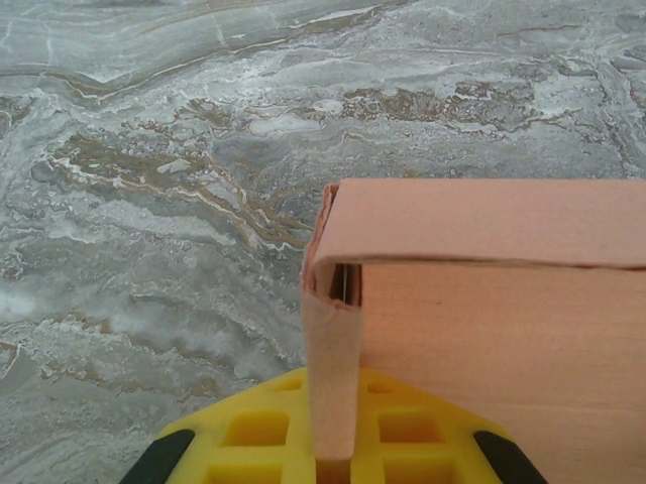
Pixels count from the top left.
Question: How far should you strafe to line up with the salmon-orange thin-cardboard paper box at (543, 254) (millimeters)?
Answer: right 29 millimeters

